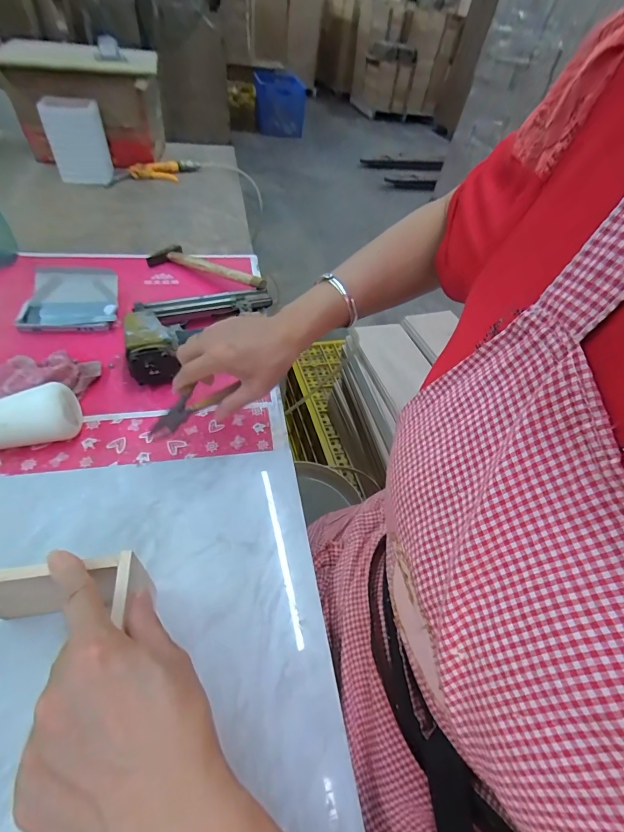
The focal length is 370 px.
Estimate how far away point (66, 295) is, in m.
0.567
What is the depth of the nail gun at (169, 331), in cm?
55.2
